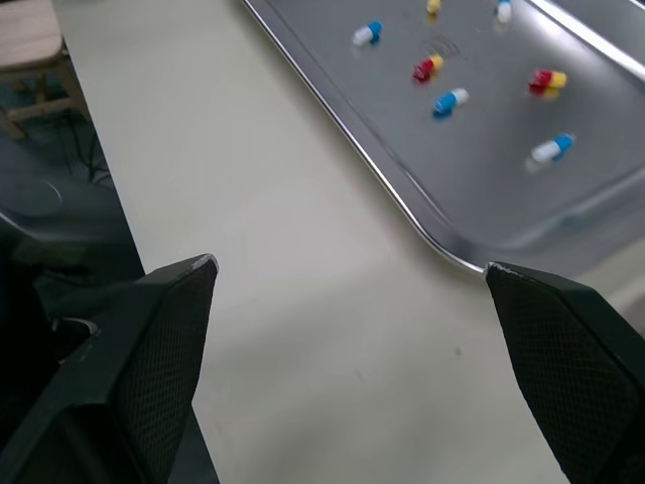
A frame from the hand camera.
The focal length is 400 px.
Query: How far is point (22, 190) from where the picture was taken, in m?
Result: 0.342
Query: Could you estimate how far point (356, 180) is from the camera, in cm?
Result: 19.8
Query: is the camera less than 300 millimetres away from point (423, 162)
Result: yep
